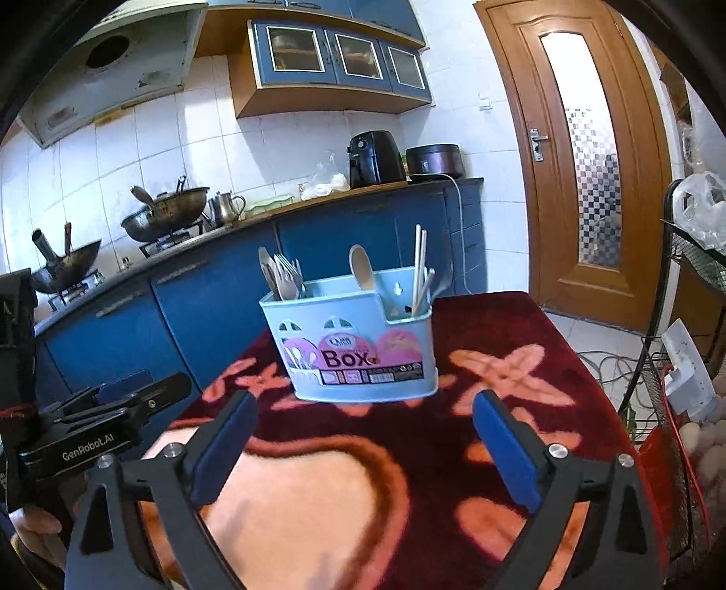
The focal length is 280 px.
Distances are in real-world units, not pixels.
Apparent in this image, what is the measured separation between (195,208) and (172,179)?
0.38 metres

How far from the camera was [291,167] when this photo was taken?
1.20 meters

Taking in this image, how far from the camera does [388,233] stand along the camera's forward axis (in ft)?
3.34

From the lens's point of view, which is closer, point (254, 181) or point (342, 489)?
point (342, 489)

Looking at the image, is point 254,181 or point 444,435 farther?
point 254,181

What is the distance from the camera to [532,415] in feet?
0.77

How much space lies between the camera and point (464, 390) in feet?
1.00

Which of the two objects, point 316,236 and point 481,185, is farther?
point 481,185

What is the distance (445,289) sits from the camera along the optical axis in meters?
1.34

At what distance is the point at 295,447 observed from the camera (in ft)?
0.89

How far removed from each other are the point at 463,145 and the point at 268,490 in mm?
1760

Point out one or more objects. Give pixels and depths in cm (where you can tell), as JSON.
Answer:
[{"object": "wire rack", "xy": [700, 266]}, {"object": "air fryer", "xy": [374, 159], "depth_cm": 111.6}, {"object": "light blue utensil box", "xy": [354, 344], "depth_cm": 29.6}, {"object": "red flowered table cloth", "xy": [521, 327], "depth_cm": 39.5}, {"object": "wooden spoon", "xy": [361, 268], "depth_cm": 30.8}]

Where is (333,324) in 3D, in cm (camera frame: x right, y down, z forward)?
(-3.2, 0.9, 29.2)

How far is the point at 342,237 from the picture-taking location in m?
0.89

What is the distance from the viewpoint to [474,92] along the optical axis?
3.615 ft

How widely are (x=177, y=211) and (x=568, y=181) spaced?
166.5cm

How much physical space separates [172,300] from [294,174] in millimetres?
921

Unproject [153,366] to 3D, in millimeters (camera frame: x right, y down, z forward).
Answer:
(-557, 135, 574)
